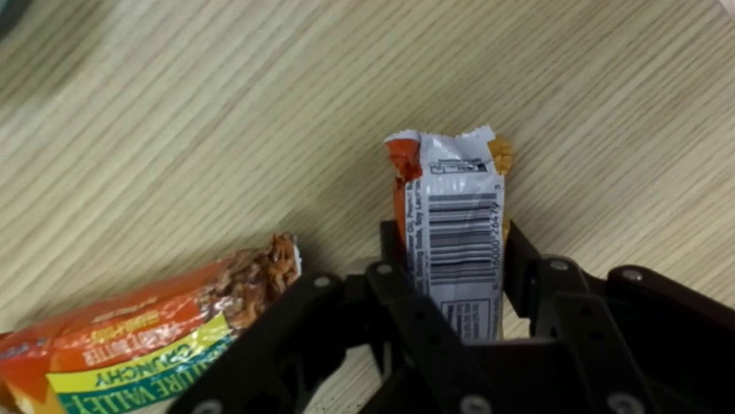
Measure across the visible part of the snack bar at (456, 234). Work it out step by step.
Physical span ~ 3.4 cm
Opposite edges: (402, 238), (503, 232)
Span in pixels = sqrt((503 - 402)**2 + (238 - 232)**2) = 101 px
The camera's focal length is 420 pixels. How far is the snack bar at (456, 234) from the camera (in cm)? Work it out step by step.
Distance from the camera = focal length * physical span / span in pixels = 420 * 3.4 / 101 = 14.1 cm
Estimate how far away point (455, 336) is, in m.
0.09
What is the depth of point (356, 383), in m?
0.18
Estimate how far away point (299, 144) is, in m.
0.17
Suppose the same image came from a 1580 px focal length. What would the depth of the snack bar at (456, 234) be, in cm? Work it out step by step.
Distance from the camera = focal length * physical span / span in pixels = 1580 * 3.4 / 101 = 53.2 cm
